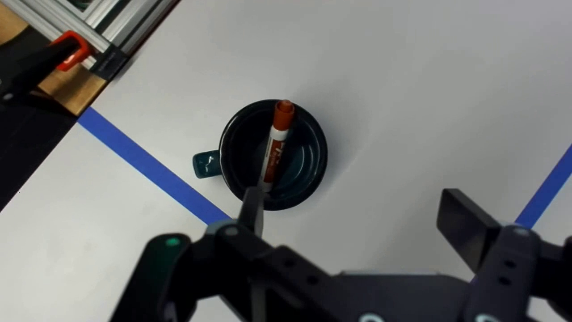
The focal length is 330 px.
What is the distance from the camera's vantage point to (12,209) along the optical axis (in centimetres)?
38.5

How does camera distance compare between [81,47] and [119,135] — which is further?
[119,135]

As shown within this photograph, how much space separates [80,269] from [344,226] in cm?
31.8

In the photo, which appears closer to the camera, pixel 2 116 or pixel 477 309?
pixel 477 309

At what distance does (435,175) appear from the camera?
1.355ft

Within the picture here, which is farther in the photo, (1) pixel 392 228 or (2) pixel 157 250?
(1) pixel 392 228

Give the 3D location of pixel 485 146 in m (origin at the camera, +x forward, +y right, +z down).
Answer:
(0.417, 0.249, -0.020)

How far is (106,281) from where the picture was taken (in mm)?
388

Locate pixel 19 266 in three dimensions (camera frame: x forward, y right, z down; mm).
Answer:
(383, -314, 121)

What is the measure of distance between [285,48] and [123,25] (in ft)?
0.60

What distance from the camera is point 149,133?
395 millimetres

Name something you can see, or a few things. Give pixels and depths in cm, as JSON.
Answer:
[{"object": "red handle", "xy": [73, 51], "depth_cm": 34.6}]

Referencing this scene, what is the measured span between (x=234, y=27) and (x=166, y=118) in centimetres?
13.8

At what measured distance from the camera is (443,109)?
414 mm

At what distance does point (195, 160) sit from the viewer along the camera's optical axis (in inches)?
12.96

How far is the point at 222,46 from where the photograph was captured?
0.40m

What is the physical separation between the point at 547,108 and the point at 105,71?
543 millimetres

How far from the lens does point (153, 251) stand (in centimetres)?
10.2
